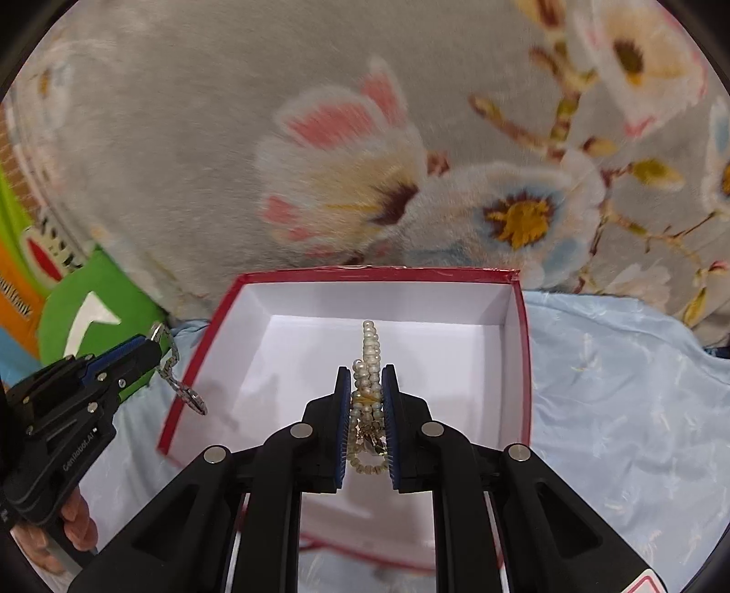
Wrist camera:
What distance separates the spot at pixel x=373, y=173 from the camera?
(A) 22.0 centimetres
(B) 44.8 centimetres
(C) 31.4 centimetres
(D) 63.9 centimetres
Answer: (A) 22.0 centimetres
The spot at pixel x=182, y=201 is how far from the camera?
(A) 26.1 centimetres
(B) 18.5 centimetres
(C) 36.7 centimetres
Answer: (A) 26.1 centimetres
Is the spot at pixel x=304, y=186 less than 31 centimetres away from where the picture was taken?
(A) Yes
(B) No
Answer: (A) Yes
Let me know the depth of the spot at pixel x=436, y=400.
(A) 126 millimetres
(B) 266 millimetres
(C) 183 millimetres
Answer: (B) 266 millimetres
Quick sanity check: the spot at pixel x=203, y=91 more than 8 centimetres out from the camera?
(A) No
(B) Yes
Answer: (B) Yes
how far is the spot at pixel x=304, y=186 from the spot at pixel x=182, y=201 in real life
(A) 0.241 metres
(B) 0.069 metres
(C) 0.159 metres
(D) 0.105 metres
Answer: (C) 0.159 metres
